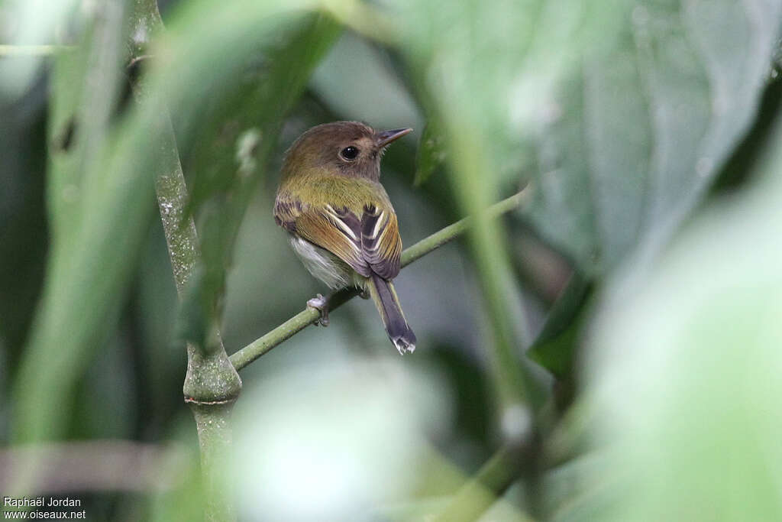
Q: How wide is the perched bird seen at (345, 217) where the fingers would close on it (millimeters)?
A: 31mm.
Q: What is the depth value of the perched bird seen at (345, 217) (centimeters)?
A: 37.6cm.
